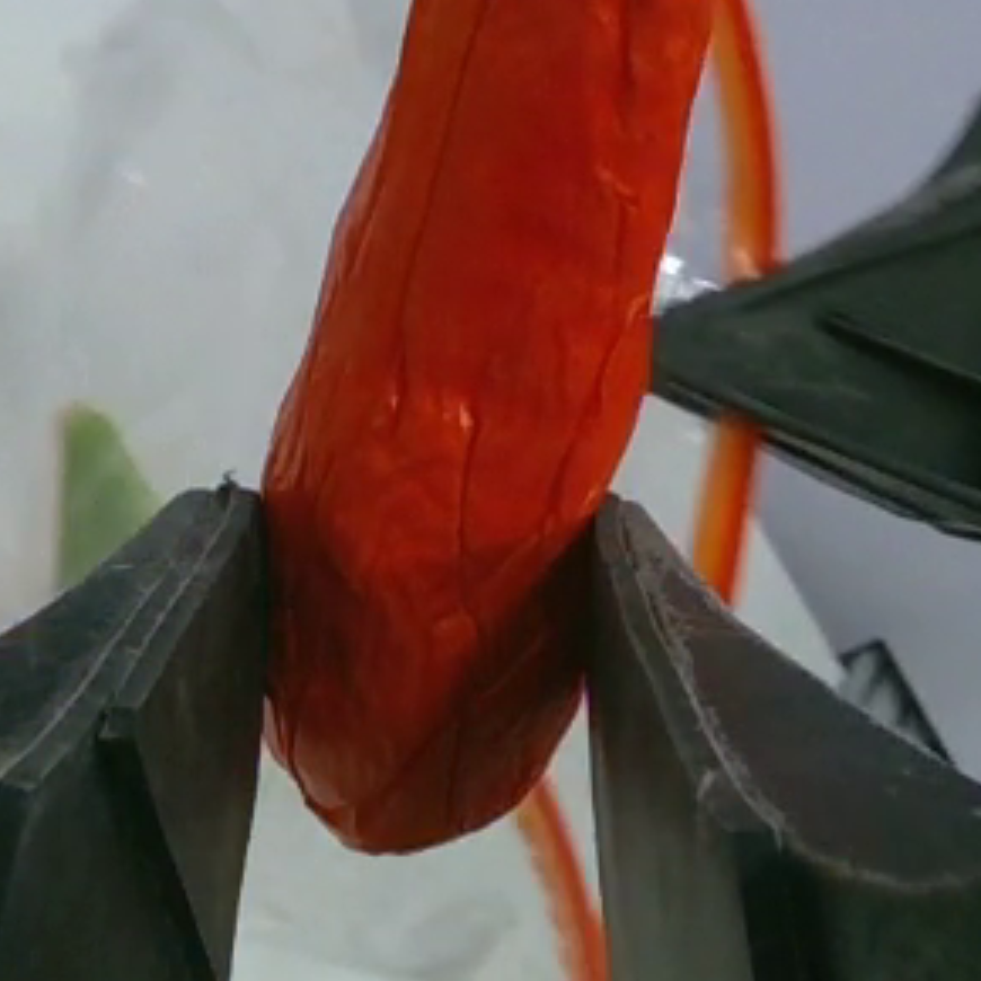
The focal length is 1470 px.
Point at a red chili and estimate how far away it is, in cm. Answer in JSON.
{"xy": [475, 367], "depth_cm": 12.5}
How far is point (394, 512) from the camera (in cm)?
12.7
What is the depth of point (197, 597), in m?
0.112
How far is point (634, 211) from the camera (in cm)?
12.4
